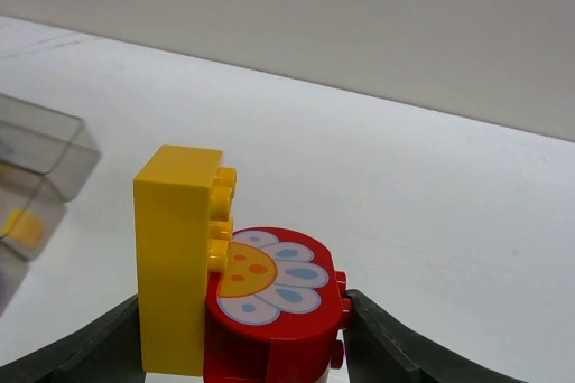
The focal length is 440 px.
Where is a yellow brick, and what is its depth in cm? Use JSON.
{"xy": [183, 187], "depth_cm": 11.1}
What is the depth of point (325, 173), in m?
0.520
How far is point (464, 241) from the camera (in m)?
0.481
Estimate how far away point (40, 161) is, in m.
0.533
